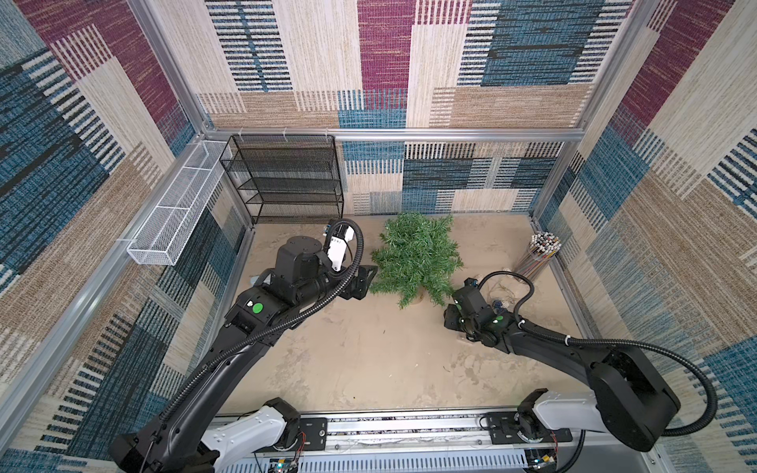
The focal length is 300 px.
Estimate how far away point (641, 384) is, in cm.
46.4
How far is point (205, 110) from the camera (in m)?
0.91
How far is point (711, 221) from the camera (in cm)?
59.8
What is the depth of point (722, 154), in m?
0.58
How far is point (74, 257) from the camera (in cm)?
55.5
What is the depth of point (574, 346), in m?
0.51
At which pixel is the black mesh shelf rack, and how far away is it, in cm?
(270, 174), 110.5 cm
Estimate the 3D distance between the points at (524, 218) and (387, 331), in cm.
75.3
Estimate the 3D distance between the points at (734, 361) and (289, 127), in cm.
120.1
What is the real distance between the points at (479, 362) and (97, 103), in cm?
109.0
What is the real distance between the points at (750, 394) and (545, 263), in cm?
47.6
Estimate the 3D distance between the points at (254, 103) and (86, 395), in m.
0.81
